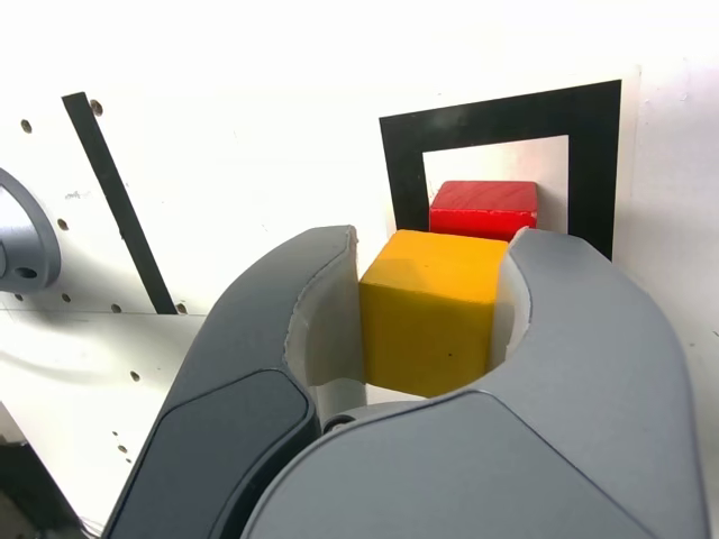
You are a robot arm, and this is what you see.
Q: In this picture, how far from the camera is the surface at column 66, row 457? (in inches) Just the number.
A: 18.8
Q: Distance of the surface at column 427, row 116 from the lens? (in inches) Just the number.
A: 7.6
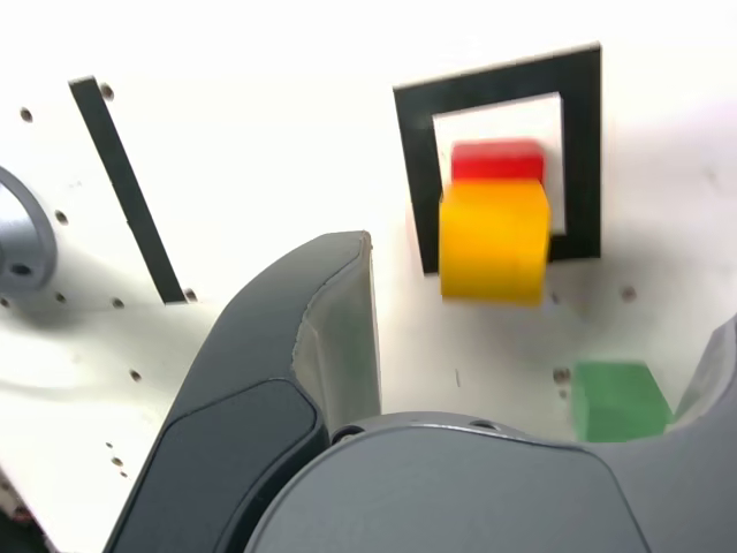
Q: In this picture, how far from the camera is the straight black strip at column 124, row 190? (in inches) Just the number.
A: 11.4
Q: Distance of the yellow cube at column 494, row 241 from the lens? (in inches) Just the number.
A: 6.7
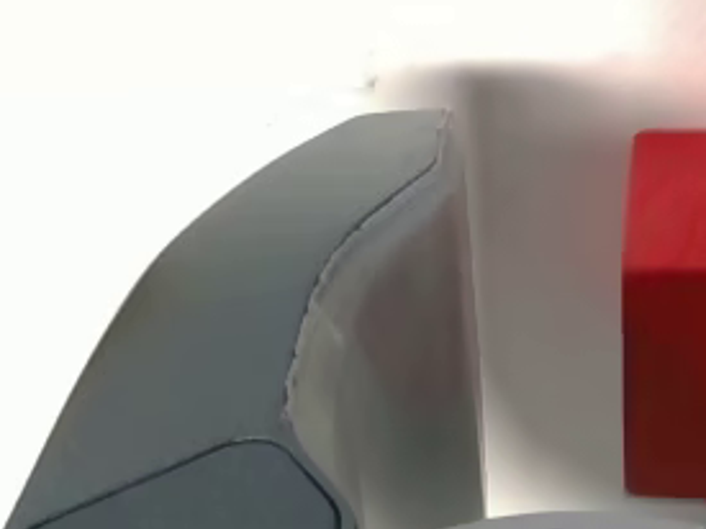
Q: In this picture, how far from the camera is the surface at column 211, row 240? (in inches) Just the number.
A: 4.0
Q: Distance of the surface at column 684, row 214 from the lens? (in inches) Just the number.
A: 5.1
